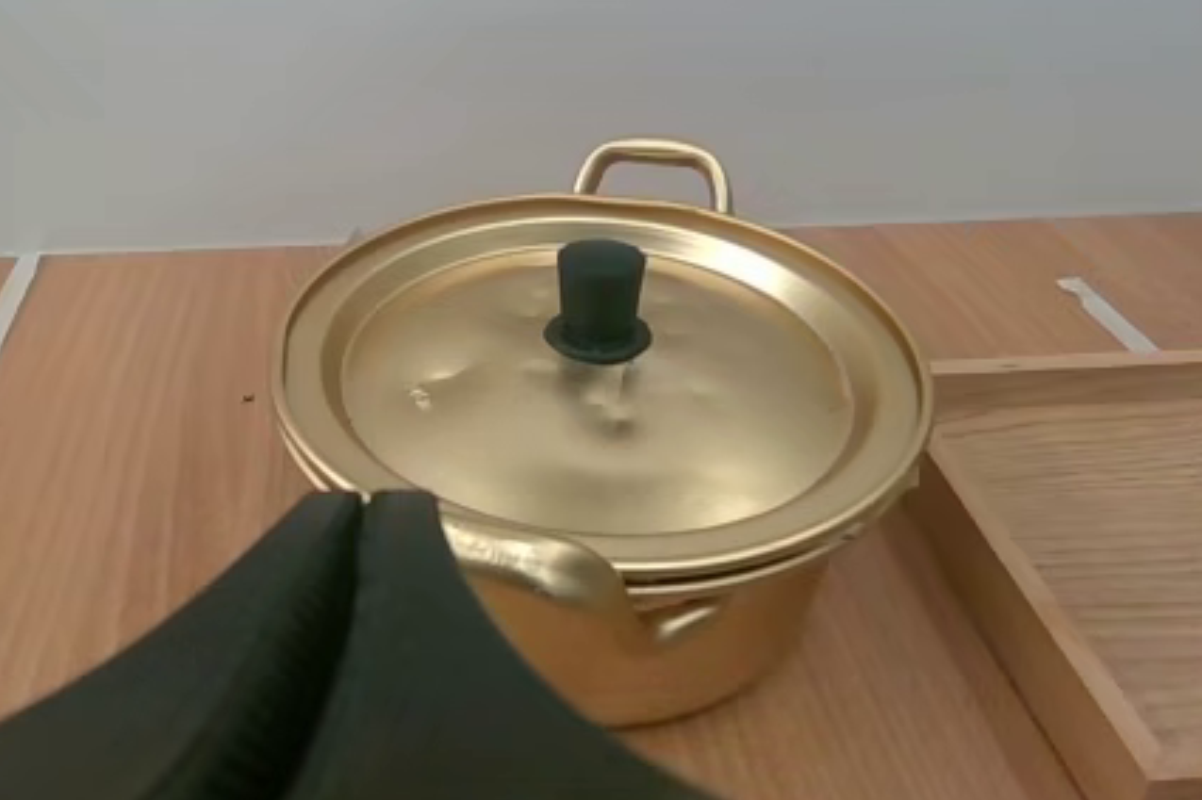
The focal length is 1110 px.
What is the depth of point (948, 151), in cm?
50.1
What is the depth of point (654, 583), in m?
0.22
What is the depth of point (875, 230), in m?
0.51
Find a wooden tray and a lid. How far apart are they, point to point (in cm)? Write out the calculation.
Wooden tray: pixel (1149, 524), depth ≈ 32.3 cm
Lid: pixel (657, 383), depth ≈ 26.8 cm
Offset across the image ≈ 16.2 cm
Depth offset = 32.3 - 26.8 = 5.5 cm
Distance = √(offset across the image² + depth offset²) = √(16.2² + 5.5²) = 17.1 cm
